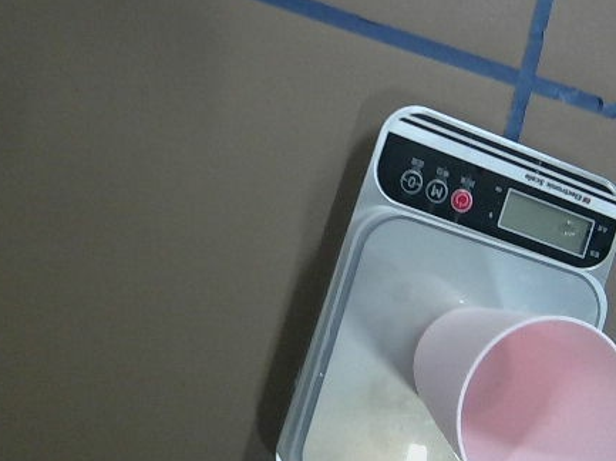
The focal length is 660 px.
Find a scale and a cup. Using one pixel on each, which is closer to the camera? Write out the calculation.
Scale: at (468, 219), depth ≈ 34.1 cm
Cup: at (538, 457), depth ≈ 29.0 cm
Comparison: 29.0 < 34.1
Closer: cup
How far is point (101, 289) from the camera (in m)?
0.326
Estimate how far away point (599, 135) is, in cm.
37.3
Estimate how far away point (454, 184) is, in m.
0.339
